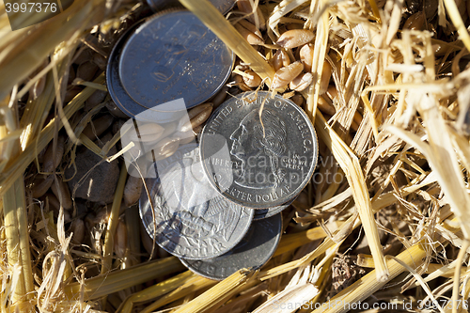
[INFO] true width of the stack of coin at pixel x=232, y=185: 0.026 m
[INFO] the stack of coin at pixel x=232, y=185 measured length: 0.039 m
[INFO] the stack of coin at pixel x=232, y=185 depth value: 0.080 m
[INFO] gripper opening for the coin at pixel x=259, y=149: 0.024 m
